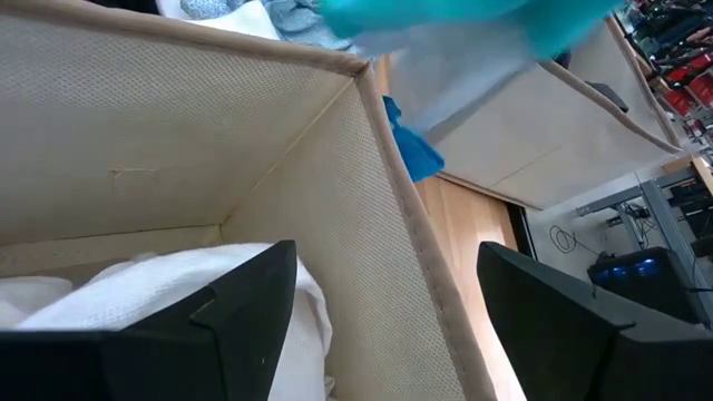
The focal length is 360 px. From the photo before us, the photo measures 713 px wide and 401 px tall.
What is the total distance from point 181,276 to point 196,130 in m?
0.08

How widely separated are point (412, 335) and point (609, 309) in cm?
9.1

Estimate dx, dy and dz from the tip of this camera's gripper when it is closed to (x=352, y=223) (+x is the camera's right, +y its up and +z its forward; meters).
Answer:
(-0.012, 0.007, 0.062)

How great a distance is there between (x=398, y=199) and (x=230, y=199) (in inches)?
6.02

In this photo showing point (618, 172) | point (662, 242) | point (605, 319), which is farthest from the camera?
point (662, 242)

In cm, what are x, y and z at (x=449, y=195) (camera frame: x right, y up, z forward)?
(13.9, 0.5, 53.4)

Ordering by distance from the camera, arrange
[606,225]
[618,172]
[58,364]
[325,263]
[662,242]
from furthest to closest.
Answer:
[606,225] → [662,242] → [618,172] → [325,263] → [58,364]

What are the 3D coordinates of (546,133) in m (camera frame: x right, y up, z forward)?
(0.239, 0.083, 0.450)

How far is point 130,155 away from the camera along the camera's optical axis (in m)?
0.16

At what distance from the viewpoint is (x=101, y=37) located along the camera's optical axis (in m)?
0.10

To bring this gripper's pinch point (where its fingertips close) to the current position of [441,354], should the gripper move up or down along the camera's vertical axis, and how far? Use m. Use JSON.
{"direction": "down", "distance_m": 0.040}

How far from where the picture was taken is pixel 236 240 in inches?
11.10

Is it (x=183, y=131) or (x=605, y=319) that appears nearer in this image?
(x=605, y=319)

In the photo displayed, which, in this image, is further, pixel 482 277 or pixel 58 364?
pixel 482 277

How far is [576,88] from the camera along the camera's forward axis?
38.7 centimetres

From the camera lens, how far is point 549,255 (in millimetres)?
2799

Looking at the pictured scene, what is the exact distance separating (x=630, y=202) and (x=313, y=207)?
402.2 centimetres

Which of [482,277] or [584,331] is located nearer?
[584,331]

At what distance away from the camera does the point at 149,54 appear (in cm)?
11.5

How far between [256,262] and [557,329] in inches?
2.63

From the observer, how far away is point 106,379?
3.5cm

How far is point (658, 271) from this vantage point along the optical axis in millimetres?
2639

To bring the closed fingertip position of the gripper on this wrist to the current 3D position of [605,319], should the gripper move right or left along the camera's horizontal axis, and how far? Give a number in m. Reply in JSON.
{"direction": "right", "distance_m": 0.032}

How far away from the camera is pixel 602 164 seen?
50.3 cm

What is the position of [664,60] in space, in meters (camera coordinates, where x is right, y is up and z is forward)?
(2.842, 1.271, 3.285)

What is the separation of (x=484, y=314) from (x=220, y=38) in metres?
0.45

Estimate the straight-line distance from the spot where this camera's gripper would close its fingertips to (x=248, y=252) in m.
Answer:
0.05
